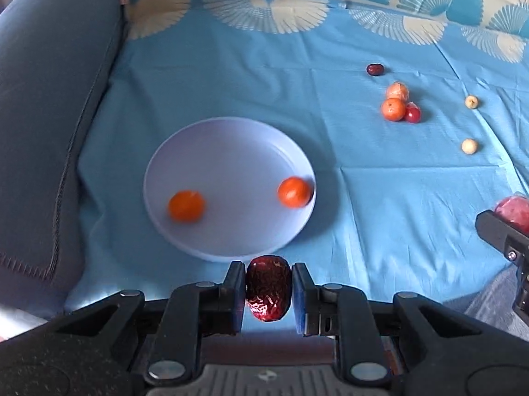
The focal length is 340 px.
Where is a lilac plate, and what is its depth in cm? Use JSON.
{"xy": [234, 142], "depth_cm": 43.4}
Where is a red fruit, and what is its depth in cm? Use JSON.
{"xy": [413, 115], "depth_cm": 49.3}
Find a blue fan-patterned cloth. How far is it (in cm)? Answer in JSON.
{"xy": [373, 179], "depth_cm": 43.7}
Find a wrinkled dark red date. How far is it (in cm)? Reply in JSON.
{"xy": [269, 288], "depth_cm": 13.3}
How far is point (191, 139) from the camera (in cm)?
42.0
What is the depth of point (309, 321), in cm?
10.3
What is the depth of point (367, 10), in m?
0.681
